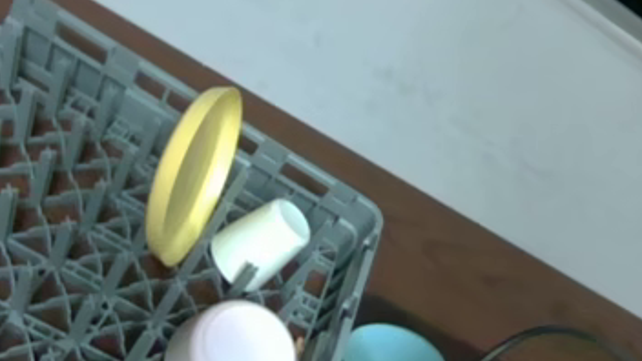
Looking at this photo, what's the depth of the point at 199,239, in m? I'd say 0.65 meters.
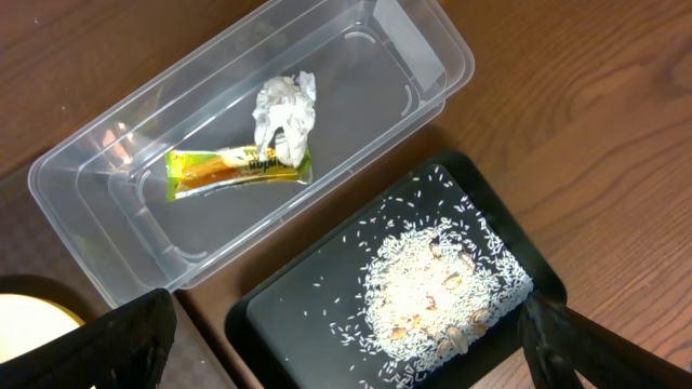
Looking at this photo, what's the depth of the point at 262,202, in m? I'd say 0.35 meters.
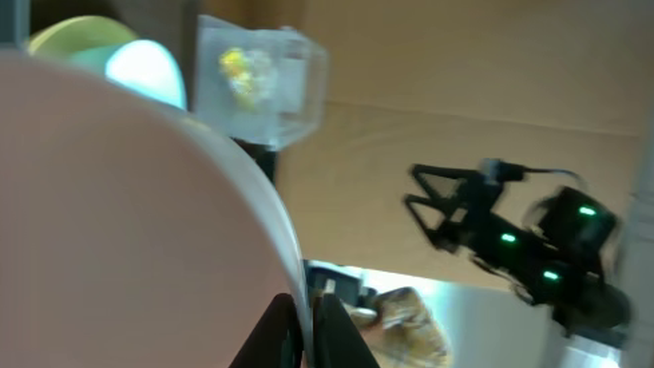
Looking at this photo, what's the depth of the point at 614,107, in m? I'd say 0.95 meters.
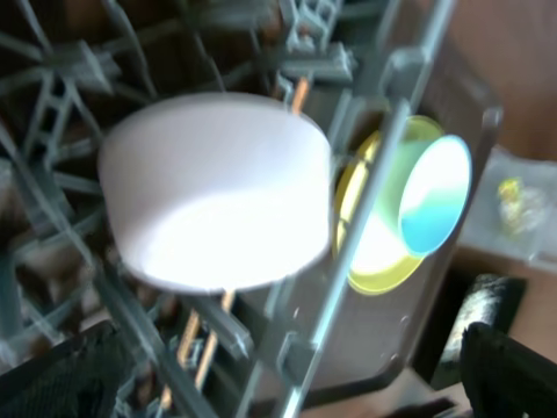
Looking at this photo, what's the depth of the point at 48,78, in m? I'd say 0.18 meters.
